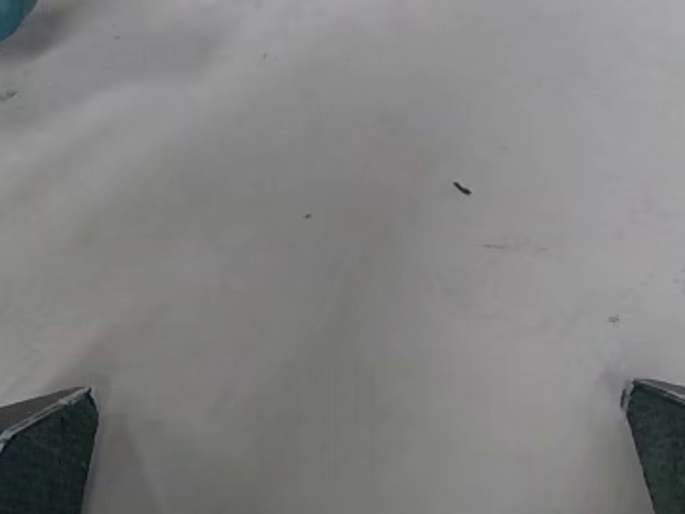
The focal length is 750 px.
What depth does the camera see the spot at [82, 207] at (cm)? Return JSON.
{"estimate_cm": 12.8}
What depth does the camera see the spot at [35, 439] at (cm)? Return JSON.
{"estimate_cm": 7.5}
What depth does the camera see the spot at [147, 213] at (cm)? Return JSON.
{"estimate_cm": 12.8}
